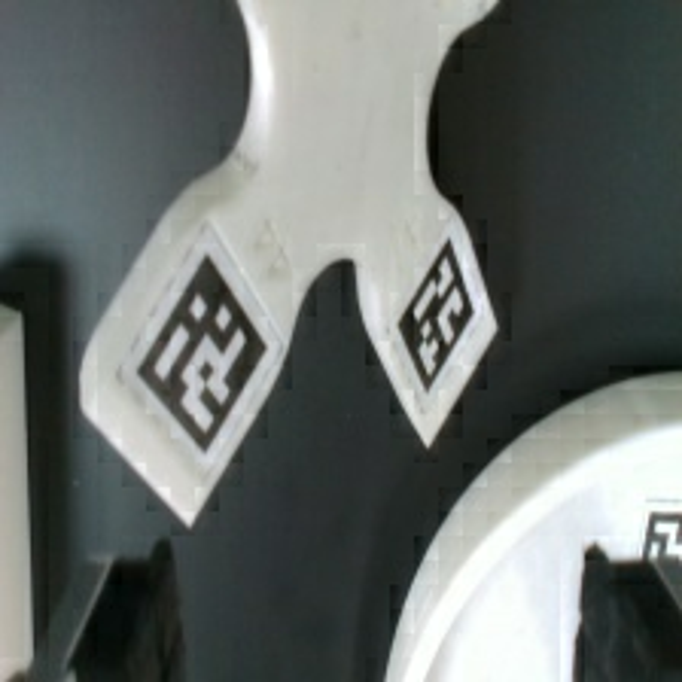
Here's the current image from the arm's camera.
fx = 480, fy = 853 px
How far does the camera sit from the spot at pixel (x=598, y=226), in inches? roughly 5.8 inches
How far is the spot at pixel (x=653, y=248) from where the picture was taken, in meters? roughly 0.149 meters
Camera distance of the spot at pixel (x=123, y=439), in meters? roughly 0.101 meters
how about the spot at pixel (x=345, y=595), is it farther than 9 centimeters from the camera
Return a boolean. true
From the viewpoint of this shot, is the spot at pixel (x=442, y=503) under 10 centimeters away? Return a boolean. false
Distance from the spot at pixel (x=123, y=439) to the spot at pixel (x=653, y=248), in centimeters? roughly 15.1 centimeters
